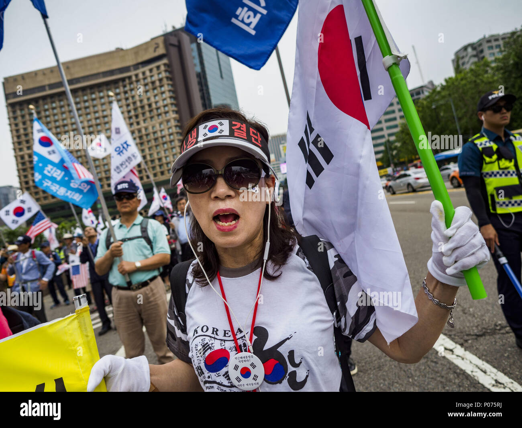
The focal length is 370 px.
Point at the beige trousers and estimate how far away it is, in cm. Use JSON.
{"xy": [141, 316], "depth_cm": 172.4}
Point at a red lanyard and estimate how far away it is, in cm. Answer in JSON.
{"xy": [231, 319], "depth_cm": 65.1}
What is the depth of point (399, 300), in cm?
57.5
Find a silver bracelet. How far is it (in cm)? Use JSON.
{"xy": [440, 304], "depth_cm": 57.5}
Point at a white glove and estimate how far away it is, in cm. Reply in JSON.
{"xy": [455, 246], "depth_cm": 53.7}
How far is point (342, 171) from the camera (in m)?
0.67
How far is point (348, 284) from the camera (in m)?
0.65
